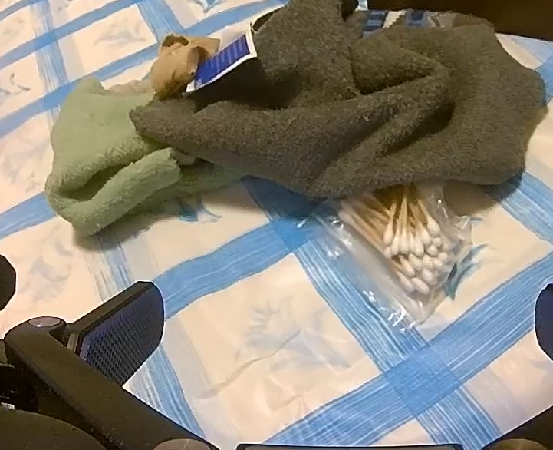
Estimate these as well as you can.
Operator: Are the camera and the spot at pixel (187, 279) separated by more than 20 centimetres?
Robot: Yes
